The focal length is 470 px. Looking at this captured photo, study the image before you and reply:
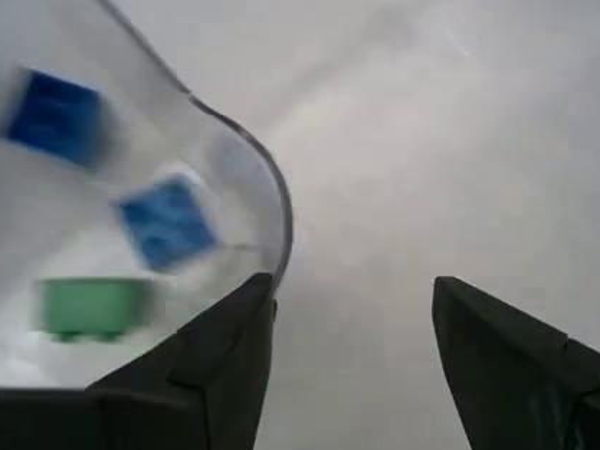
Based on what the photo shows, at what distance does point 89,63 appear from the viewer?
219 millimetres

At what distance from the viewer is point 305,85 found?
0.747 feet

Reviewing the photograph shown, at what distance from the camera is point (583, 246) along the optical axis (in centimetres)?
23.2

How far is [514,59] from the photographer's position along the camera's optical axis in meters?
0.239

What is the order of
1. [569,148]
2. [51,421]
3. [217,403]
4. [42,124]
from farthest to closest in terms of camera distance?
[569,148], [42,124], [217,403], [51,421]

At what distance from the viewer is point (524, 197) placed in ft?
0.761

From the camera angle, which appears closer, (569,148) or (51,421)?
(51,421)

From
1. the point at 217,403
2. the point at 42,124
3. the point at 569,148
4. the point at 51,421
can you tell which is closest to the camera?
the point at 51,421

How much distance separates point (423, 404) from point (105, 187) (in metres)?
0.179

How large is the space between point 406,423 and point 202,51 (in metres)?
0.201

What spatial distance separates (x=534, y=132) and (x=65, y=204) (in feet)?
0.758

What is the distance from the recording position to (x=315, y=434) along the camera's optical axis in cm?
21.2

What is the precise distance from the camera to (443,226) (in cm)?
22.7

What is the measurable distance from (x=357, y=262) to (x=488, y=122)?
3.85 inches

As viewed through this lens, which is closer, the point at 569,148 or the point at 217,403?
the point at 217,403

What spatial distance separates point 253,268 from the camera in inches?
8.54

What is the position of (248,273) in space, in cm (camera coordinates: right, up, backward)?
(-2.4, -2.3, -21.6)

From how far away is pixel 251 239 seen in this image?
0.218m

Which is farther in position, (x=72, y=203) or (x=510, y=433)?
(x=72, y=203)

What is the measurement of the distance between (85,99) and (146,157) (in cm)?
3.8

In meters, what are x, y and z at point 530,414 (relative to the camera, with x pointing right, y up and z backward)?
(0.032, -0.026, -0.065)

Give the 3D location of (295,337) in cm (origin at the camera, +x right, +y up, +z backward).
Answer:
(-0.2, -5.2, -21.5)

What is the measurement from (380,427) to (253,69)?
0.179 metres
